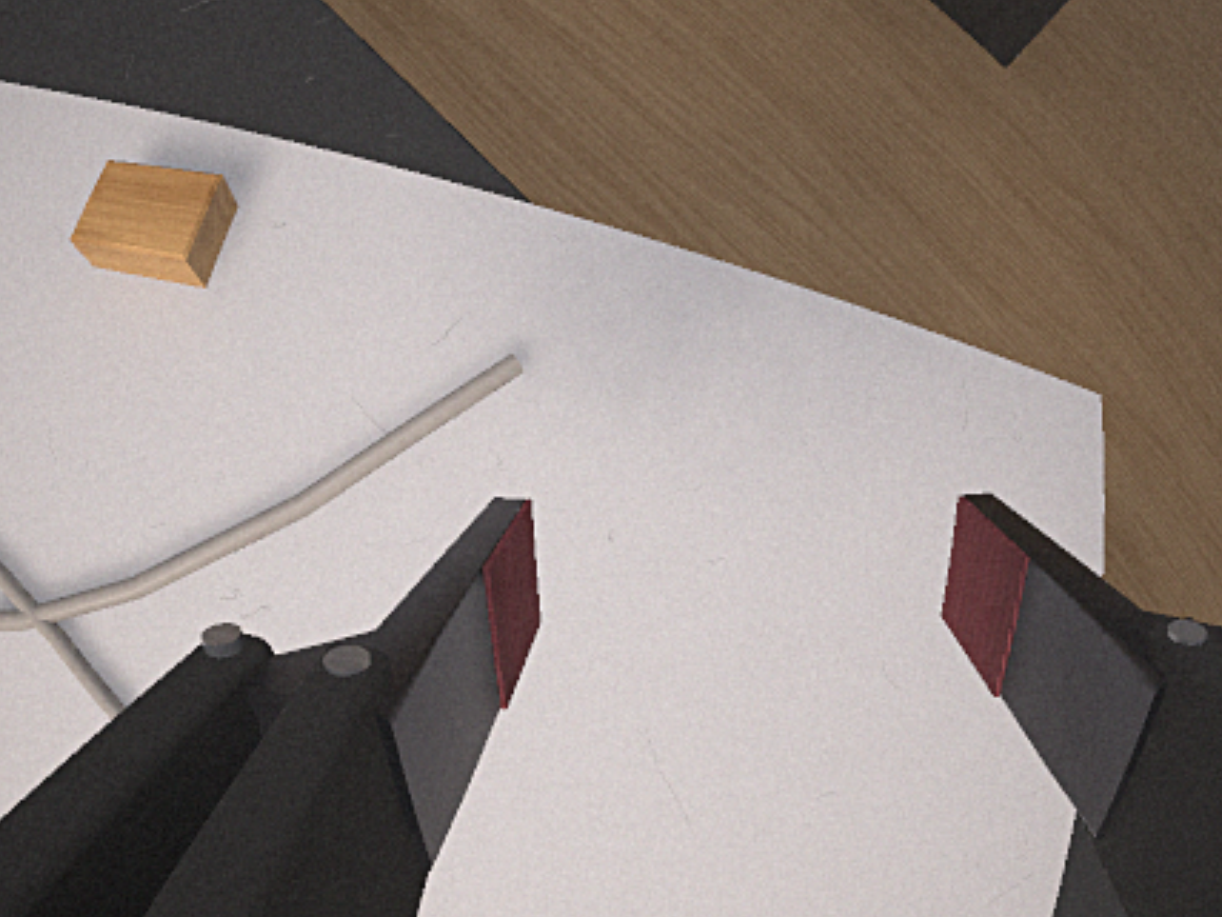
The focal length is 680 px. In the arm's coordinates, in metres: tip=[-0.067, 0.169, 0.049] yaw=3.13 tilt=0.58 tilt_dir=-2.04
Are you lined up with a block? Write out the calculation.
Block: pixel (155, 221)
Going straight down, the gripper lands at: (639, 584)
Error right in the picture ≈ -0.154 m
Error up in the picture ≈ 0.086 m
Picture right, in the arm's axes = (cos(yaw), sin(yaw)) = (cos(3.13), sin(3.13)) = (-1.000, 0.012)
Picture up, in the arm's axes = (-sin(yaw), cos(yaw)) = (-0.012, -1.000)
Move = error right * picture right + error up * picture up = -0.154 * (-1.000, 0.012) + 0.086 * (-0.012, -1.000) = (0.153, -0.088) m
Target = tip + move = (-0.067, 0.169) + (0.153, -0.088) = (0.086, 0.081) m
Length of the move = sqrt(0.153^2 + (-0.088)^2) = 0.177 m
Lined up (within 0.02 m)? 0.177 >= 0.02, so no
